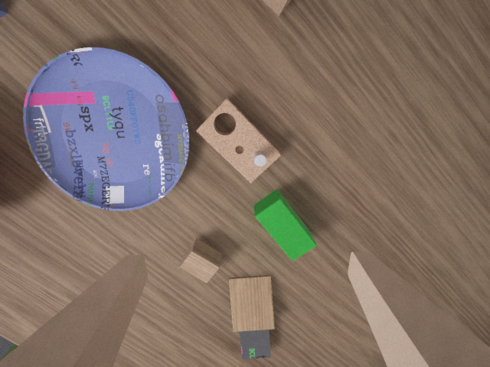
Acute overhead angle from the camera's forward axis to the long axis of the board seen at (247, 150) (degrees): 43 degrees
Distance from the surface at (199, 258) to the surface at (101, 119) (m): 0.19 meters
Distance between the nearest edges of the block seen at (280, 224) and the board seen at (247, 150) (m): 0.03 meters
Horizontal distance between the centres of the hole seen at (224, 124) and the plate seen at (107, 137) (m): 0.12 meters
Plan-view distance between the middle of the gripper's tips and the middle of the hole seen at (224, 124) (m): 0.03 meters
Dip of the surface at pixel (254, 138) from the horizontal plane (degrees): 0 degrees
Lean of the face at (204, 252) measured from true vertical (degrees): 0 degrees
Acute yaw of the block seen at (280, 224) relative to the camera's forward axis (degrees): 36 degrees
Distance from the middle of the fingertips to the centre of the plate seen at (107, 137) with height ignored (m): 0.14 meters
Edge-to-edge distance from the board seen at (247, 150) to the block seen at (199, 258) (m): 0.10 meters
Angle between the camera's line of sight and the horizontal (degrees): 70 degrees
